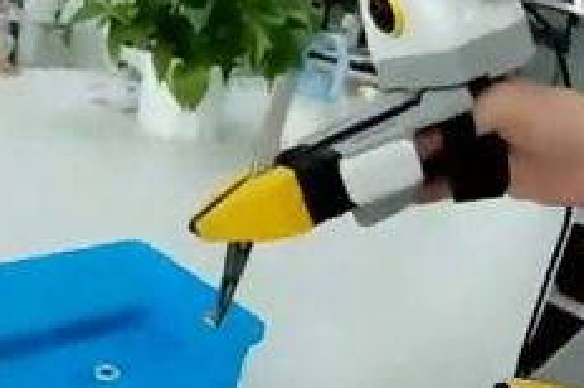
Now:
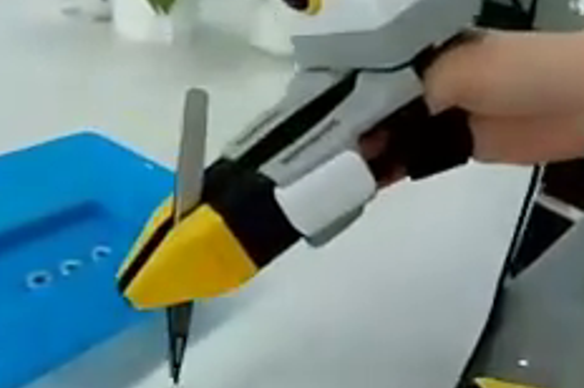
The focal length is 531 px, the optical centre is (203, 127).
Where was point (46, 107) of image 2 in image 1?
[73, 200]
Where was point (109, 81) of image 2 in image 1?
[135, 177]
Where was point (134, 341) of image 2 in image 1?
out of view
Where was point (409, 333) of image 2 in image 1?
out of view
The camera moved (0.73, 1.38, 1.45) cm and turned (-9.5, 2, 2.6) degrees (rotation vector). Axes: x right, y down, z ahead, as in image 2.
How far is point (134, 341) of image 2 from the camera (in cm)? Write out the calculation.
In image 1: out of view, so can't triangulate
Depth by eye ≈ 25.4 cm
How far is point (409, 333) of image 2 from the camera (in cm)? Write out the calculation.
In image 1: out of view, so can't triangulate
Depth by eye ≈ 28.0 cm
